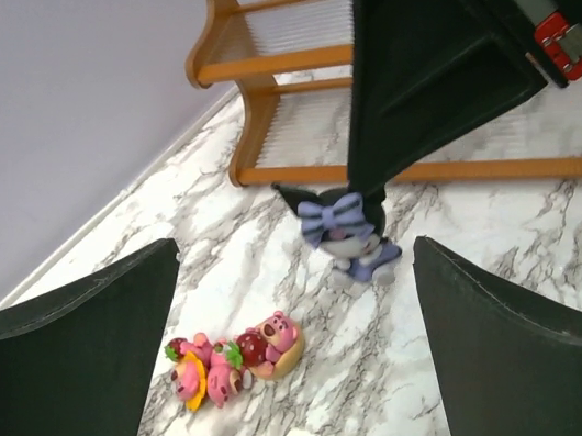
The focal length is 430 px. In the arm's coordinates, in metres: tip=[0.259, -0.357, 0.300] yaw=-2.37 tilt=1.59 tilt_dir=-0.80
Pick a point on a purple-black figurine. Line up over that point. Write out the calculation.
Purple-black figurine: at (344, 226)
Spot straight below the gripper: (405, 432)
Gap right in the picture ≈ 0.013 m, after correcting for the viewing angle (in raw pixels, the point is left of the landing spot)
Gap up in the picture ≈ 0.025 m
Picture right, in the arm's axes = (cos(yaw), sin(yaw)) = (cos(-2.37), sin(-2.37)) = (-0.717, -0.697)
Picture up, in the arm's axes = (-sin(yaw), cos(yaw)) = (0.697, -0.717)
Move = gap right × picture right + gap up × picture up = 0.013 × (-0.717, -0.697) + 0.025 × (0.697, -0.717) = (0.008, -0.027) m
Target = tip + move = (0.259, -0.357) + (0.008, -0.027) = (0.267, -0.384) m
Distance to move = √(0.008² + (-0.027)²) = 0.028 m
Already lined up (within 0.02 m)? 0.028 ≥ 0.02, so no
